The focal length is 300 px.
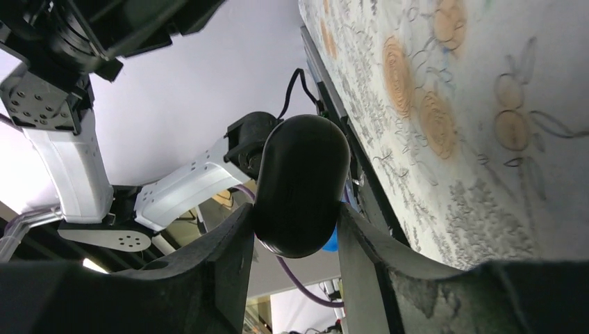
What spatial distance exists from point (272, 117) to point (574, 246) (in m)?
0.387

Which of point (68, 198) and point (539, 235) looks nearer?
point (539, 235)

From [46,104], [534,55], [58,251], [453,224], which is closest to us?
[534,55]

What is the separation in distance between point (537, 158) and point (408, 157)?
0.092 metres

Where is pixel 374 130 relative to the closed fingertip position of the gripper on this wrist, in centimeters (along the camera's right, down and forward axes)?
(5.8, -4.8, 7.6)

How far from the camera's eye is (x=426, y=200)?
0.152 m

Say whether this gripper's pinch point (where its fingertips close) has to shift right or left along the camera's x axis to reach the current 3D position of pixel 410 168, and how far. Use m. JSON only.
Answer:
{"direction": "right", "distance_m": 0.063}

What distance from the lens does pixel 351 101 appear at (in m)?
0.283

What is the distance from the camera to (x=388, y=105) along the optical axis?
0.174 metres

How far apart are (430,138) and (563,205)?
0.215ft

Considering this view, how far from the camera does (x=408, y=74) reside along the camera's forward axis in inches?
5.23

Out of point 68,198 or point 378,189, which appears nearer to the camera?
point 378,189

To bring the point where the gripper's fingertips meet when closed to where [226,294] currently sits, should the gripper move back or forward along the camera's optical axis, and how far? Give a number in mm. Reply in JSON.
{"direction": "back", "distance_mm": 55}

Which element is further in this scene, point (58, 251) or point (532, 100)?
point (58, 251)

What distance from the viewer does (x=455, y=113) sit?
0.335 feet

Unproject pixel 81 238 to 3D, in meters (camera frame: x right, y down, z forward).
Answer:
(-0.328, 0.103, 0.452)

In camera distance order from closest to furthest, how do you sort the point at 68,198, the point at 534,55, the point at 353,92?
the point at 534,55 < the point at 353,92 < the point at 68,198

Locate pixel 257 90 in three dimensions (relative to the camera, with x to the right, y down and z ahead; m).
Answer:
(-0.095, -0.190, 0.712)

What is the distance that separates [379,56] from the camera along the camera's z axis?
0.549ft

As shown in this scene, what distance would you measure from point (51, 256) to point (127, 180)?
1.960 meters

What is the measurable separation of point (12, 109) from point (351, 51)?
33.7 centimetres

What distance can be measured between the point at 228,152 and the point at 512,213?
0.369 metres

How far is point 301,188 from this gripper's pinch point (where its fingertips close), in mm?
24

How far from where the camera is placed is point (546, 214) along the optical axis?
73 mm

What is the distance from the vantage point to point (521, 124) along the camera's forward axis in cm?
7.3

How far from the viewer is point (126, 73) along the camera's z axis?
636mm

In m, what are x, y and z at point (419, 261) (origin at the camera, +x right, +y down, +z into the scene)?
(0.030, 0.023, 0.074)
